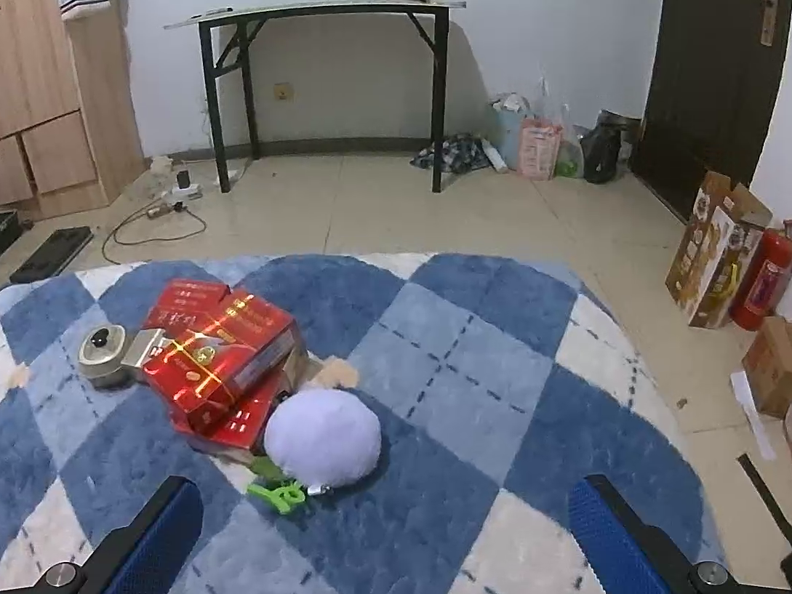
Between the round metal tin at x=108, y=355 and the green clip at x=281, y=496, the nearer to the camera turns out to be the green clip.
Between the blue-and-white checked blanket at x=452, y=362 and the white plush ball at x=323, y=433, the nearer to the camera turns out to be the white plush ball.
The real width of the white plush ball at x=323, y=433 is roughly 6.4 centimetres.
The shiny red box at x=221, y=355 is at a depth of 26.7 centimetres.
